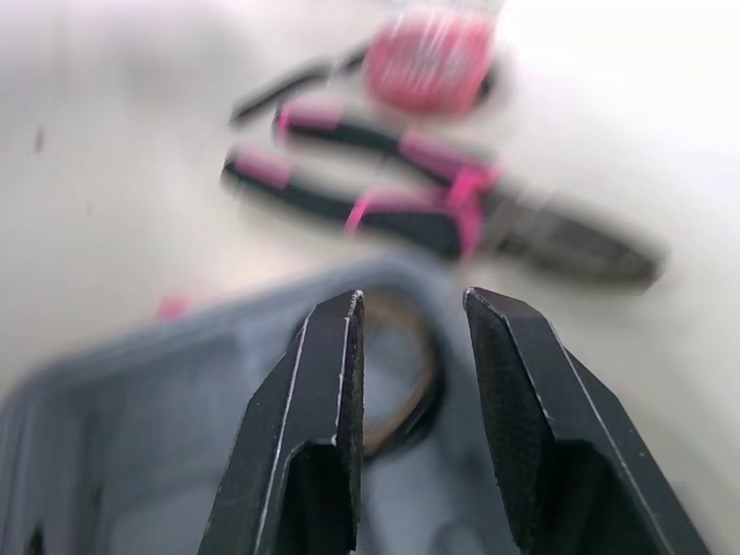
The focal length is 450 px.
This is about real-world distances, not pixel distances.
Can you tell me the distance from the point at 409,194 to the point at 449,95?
0.181ft

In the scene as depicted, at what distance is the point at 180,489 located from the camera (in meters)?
0.112

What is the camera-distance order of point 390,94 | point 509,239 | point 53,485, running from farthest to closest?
point 390,94 → point 509,239 → point 53,485

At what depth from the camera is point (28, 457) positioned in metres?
0.111

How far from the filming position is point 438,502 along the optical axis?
10.5 centimetres

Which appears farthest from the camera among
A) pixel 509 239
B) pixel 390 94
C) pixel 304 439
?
pixel 390 94

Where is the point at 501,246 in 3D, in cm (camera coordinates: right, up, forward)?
(4.2, 1.0, 14.6)

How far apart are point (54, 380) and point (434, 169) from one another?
0.457ft

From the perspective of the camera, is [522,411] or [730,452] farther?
[730,452]

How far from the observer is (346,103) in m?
0.218

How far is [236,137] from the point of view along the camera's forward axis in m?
0.209

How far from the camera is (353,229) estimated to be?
0.157 meters

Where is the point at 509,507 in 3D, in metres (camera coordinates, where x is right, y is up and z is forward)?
(0.022, -0.037, 0.072)

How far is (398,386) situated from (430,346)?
1.5 cm

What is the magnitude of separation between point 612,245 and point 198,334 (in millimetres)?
130

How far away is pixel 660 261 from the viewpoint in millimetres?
139

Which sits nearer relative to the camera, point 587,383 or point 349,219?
point 587,383

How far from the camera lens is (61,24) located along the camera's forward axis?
29.6cm

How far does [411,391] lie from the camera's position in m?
0.119

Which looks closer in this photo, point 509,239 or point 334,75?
point 509,239

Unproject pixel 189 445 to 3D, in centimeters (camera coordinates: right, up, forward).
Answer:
(-4.7, -4.4, 11.7)

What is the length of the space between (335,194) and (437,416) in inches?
3.44

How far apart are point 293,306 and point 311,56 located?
17.1 centimetres
